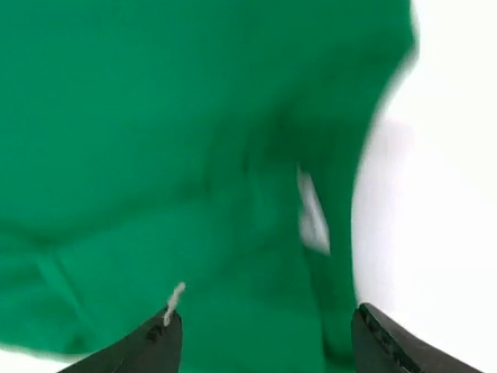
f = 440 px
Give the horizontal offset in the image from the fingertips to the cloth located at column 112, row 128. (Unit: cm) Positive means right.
-8.2

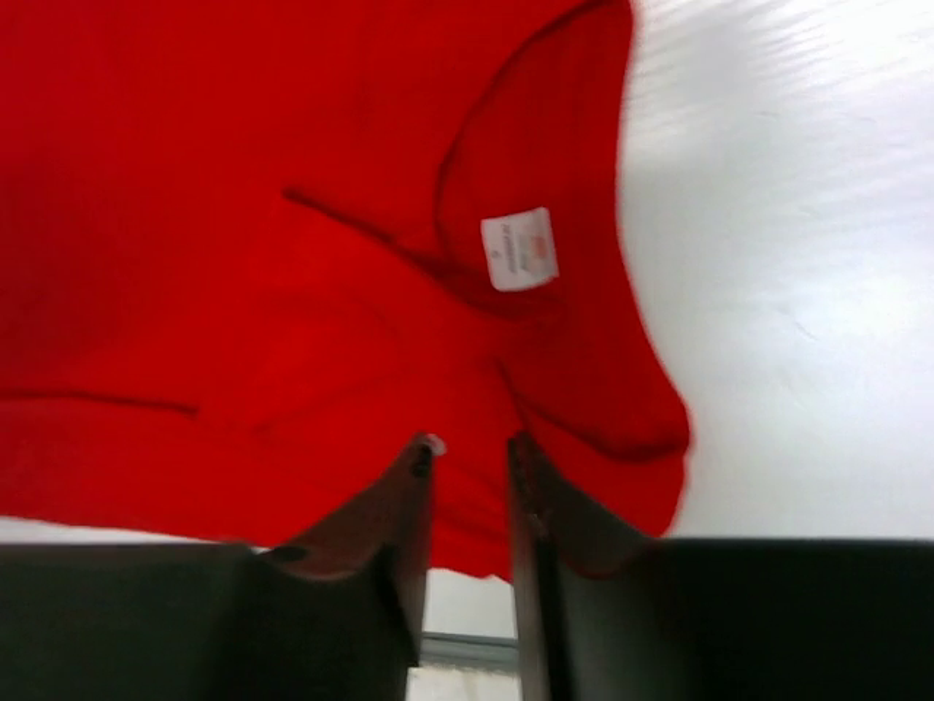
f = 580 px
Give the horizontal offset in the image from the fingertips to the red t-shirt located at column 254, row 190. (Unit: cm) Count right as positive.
-8.9

